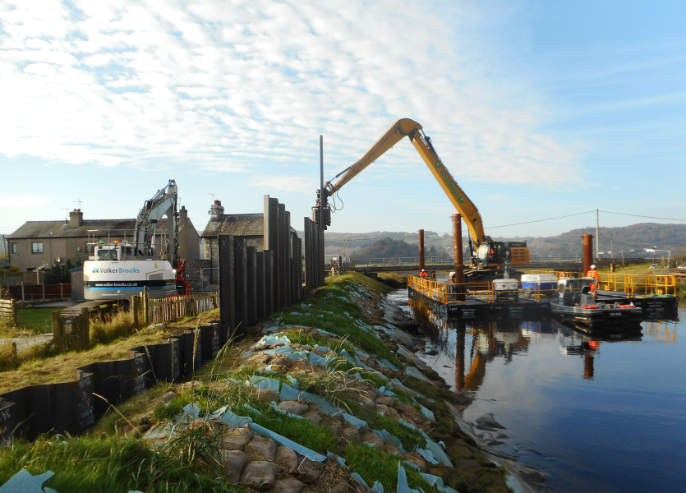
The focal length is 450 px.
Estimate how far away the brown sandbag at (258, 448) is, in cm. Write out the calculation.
Edge pixels: (245, 447), (276, 447)
Real size ≈ 26.7 cm
Size in pixels = 276 - 245 = 31 px
Depth = focal length · real size / size in pixels = 450 · 26.7 / 31 = 387.6 cm
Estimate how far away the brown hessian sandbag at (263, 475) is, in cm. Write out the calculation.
Edge pixels: (242, 471), (281, 471)
Real size ≈ 31.0 cm
Size in pixels = 281 - 242 = 39 px
Depth = focal length · real size / size in pixels = 450 · 31.0 / 39 = 357.7 cm
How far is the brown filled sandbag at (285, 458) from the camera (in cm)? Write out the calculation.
Edge pixels: (275, 457), (297, 457)
Real size ≈ 20.2 cm
Size in pixels = 297 - 275 = 22 px
Depth = focal length · real size / size in pixels = 450 · 20.2 / 22 = 413.2 cm
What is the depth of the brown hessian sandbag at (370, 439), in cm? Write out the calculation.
Edge pixels: (360, 432), (384, 447)
Real size ≈ 34.5 cm
Size in pixels = √((384 - 360)² + (447 - 432)²) = 28 px
Depth = focal length · real size / size in pixels = 450 · 34.5 / 28 = 554.5 cm
